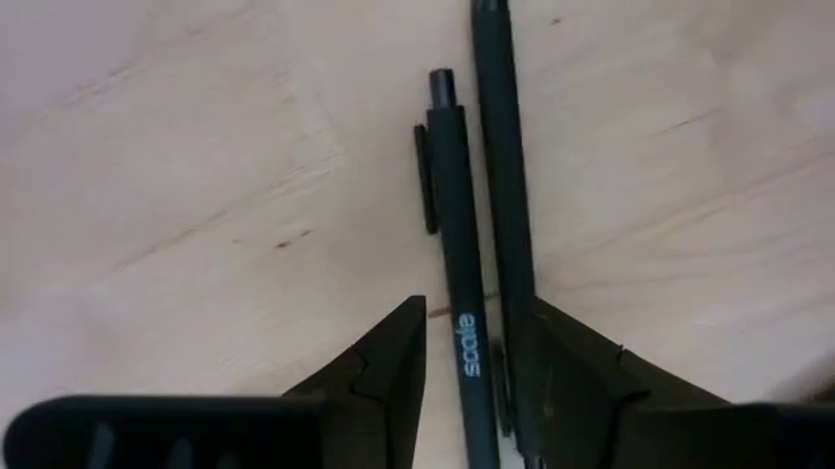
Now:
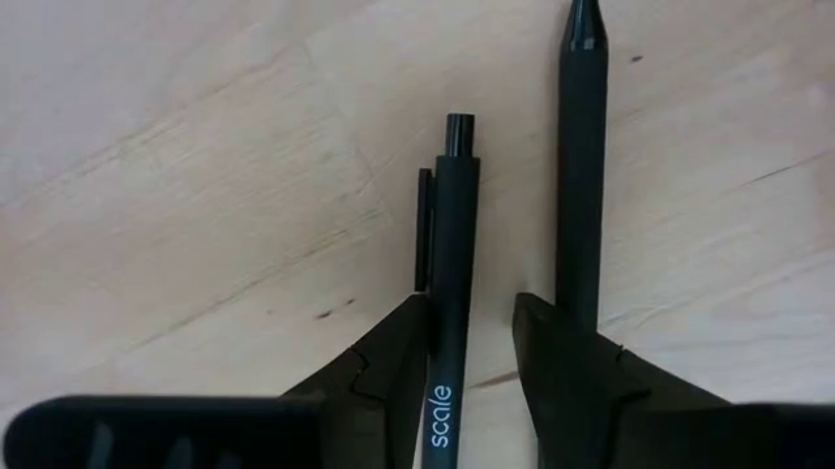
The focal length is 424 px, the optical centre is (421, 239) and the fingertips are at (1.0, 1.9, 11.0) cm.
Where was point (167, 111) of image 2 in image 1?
[147, 51]
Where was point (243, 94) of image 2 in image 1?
[216, 39]
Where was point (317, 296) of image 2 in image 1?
[278, 227]
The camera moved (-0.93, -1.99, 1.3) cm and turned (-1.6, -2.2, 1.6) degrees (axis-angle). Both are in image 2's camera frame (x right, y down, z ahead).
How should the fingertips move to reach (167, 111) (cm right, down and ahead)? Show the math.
Same point in image 1: (147, 51)
Lens distortion: small
Without the rotation = (147, 51) rotated by (1.6, 2.2, -1.6) degrees = (161, 49)
Shift in y = 49 − 111 = -62 px
Pixels from centre = 49 − 239 = -190 px
Depth = (focal length × move down − pixels from centre × move ahead) / shift = (424 × (-1.99) − (-190) × 1.3) / (-62) = (-843.76 − (-247)) / (-62) = -596.76 / (-62) = 9.6 cm
Right of the camera = (x − centre x) × depth / focal length = (167 − 421) × 9.6 / 424 = -5.8 cm
Down from the camera = (y − centre y) × depth / focal length = (111 − 239) × 9.6 / 424 = -2.9 cm
Offset = (right, down, depth) − fingertips = (-5.8, -2.9, 9.6) − (1.0, 1.9, 11.0) = (-6.8, -4.8, -1.4) cm
Between the fingers? no
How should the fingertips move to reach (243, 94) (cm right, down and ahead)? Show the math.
Same point in image 1: (216, 39)
Lens distortion: small
Without the rotation = (216, 39) rotated by (1.6, 2.2, -1.6) degrees = (228, 34)
Shift in y = 34 − 94 = -60 px
Pixels from centre = 34 − 239 = -205 px
Depth = (focal length × move down − pixels from centre × move ahead) / shift = (424 × (-1.99) − (-205) × 1.3) / (-60) = (-843.76 − (-266.5)) / (-60) = -577.26 / (-60) = 9.6 cm
Right of the camera = (x − centre x) × depth / focal length = (243 − 421) × 9.6 / 424 = -4.0 cm
Down from the camera = (y − centre y) × depth / focal length = (94 − 239) × 9.6 / 424 = -3.3 cm
Offset = (right, down, depth) − fingertips = (-4.0, -3.3, 9.6) − (1.0, 1.9, 11.0) = (-5.0, -5.2, -1.4) cm
Between the fingers? no
